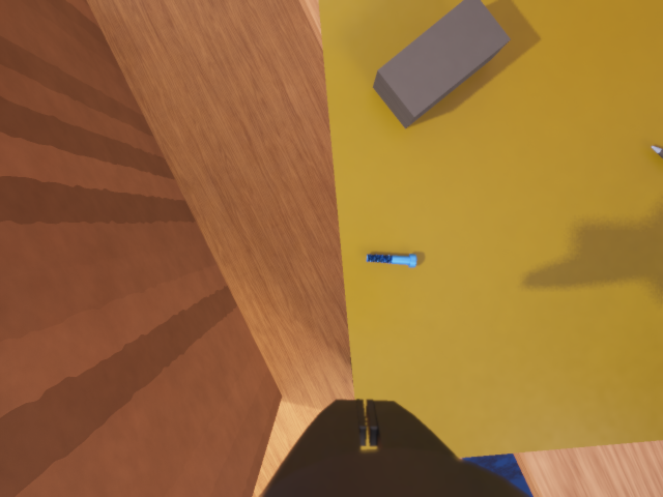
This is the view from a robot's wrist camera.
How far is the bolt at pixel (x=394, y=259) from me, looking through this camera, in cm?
27.4 cm
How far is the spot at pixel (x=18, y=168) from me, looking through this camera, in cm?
57.1 cm
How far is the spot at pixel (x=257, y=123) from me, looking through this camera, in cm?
118.7 cm
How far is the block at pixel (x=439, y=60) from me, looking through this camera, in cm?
24.4 cm
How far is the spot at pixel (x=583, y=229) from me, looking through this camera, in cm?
27.9 cm
